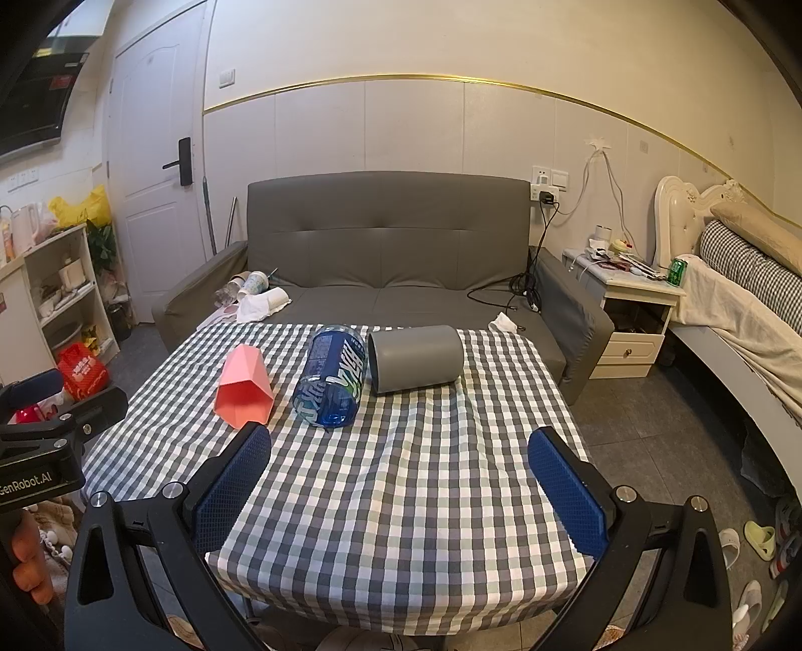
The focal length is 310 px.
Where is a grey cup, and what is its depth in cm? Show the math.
Location: (416, 358)
Edges: (413, 327), (419, 388)
Apparent size = sqrt((419 - 413)**2 + (388 - 327)**2) = 61 px
Real size ~ 6.9 cm
Depth = focal length * real size / apparent size = 310 * 6.9 / 61 = 35.1 cm
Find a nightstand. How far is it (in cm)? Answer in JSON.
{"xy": [637, 311], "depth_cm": 117.0}
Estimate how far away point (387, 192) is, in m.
1.07
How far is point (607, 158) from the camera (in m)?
0.98
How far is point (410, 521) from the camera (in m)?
0.22
